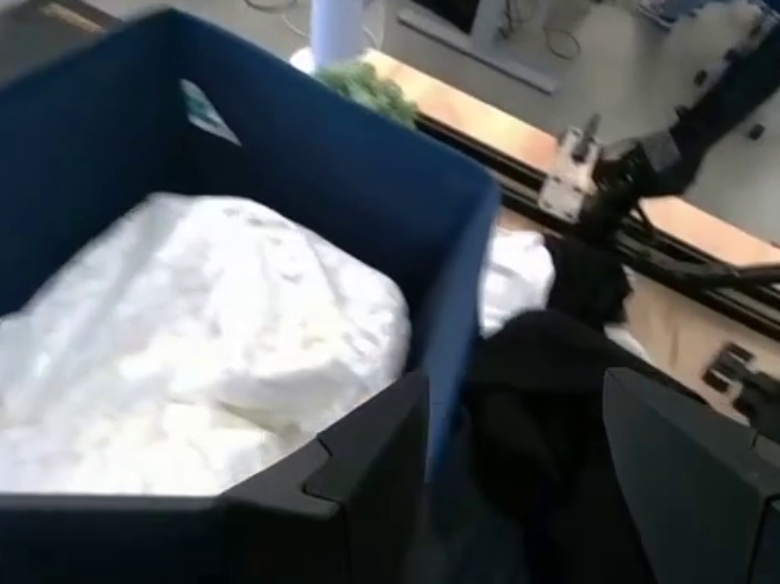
Prompt: From the fingertips, how would one move along the gripper's axes to arrive at the bin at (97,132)?
Response: left: 24.2cm, up: 4.1cm, forward: 25.0cm

Prompt: Do you need to move left to be aligned with the white garment at (209,335)? Answer yes or no.
Response: yes

Prompt: How far forward until the jaws are level with the white garment at (209,335)?
Response: 20.7cm

